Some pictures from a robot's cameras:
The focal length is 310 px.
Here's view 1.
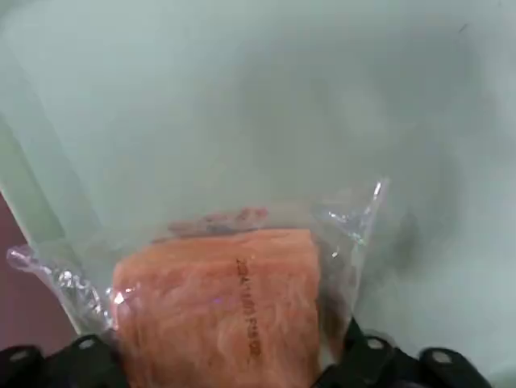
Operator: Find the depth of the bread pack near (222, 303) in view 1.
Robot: 0.10 meters
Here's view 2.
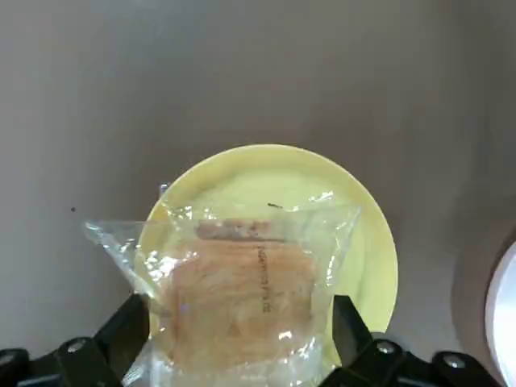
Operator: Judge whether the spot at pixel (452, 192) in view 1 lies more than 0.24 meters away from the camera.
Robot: no
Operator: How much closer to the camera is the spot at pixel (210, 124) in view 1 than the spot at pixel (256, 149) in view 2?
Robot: 0.08 meters
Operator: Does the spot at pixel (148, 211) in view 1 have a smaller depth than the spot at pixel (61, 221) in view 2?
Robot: yes
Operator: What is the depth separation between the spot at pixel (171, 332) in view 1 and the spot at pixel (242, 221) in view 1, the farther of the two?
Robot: 0.04 meters
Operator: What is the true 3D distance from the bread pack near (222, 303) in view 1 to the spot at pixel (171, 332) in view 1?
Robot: 0.02 meters
